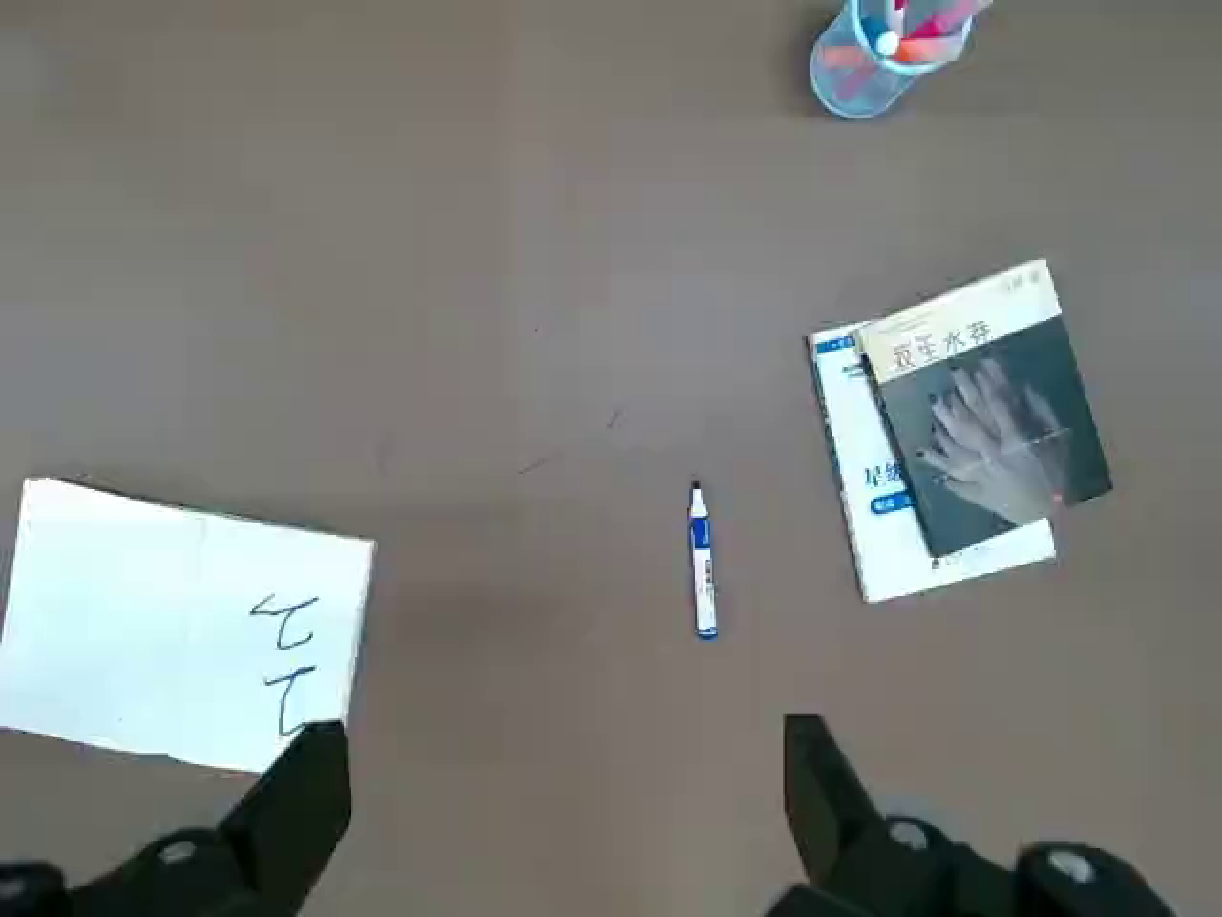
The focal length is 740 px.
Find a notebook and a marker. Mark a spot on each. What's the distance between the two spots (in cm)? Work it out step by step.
Notebook: at (184, 619), depth ≈ 62.0 cm
Marker: at (703, 562), depth ≈ 63.5 cm
Offset across the image ≈ 44.2 cm
Depth offset = 63.5 − 62.0 = 1.5 cm
Straight-line distance = √(offset across the image² + depth offset²) = √(44.2² + 1.5²) = 44.2 cm
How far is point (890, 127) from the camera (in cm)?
62.4
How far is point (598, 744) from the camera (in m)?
0.65
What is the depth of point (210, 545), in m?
0.62
